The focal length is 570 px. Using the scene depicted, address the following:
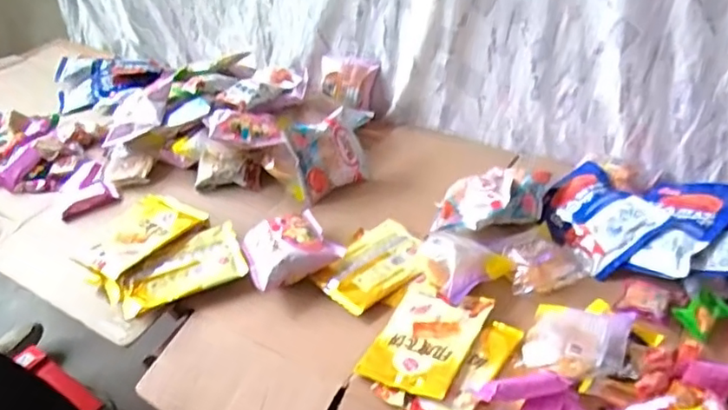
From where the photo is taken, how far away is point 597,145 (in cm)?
87.5

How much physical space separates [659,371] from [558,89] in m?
0.44

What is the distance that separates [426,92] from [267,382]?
56.3cm

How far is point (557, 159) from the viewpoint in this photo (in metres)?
0.92

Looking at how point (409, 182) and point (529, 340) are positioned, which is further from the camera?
point (409, 182)

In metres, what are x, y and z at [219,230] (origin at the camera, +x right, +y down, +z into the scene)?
(-0.200, 0.035, 0.785)

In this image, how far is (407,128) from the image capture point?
3.402 ft

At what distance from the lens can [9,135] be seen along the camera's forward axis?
1.04 metres

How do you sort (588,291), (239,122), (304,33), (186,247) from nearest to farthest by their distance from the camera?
(588,291)
(186,247)
(239,122)
(304,33)

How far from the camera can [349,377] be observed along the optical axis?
61.5 cm

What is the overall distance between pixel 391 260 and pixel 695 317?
1.142 feet

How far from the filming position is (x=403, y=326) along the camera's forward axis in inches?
25.83

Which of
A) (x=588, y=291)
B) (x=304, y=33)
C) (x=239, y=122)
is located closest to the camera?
(x=588, y=291)

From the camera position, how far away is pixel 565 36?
0.82 m

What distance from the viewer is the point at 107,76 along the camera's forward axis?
1219mm

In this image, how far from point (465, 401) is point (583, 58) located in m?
0.52

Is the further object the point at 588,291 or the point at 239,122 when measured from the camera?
the point at 239,122

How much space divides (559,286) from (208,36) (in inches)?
35.24

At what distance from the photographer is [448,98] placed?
0.97 m

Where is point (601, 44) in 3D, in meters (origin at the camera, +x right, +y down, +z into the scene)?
(0.328, -0.221, 0.804)

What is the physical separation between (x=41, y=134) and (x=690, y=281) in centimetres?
102.2

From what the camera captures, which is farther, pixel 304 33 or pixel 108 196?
pixel 304 33

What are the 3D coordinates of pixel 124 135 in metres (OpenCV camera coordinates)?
(-0.404, -0.116, 0.957)
